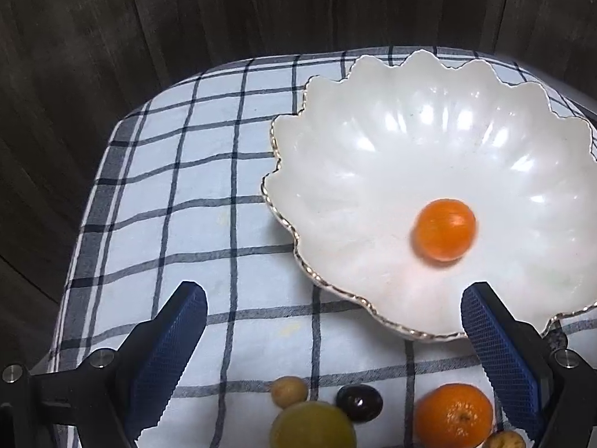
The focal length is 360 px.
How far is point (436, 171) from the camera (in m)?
0.32
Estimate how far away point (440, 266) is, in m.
0.25
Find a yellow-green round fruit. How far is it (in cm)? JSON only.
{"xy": [313, 437], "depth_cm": 14.7}
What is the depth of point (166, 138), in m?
0.35
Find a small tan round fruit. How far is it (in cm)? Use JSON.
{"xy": [289, 392], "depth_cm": 18.5}
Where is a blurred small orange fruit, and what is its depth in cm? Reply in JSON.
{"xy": [446, 231], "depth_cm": 23.8}
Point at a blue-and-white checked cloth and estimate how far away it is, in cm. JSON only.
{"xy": [176, 195], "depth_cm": 30.2}
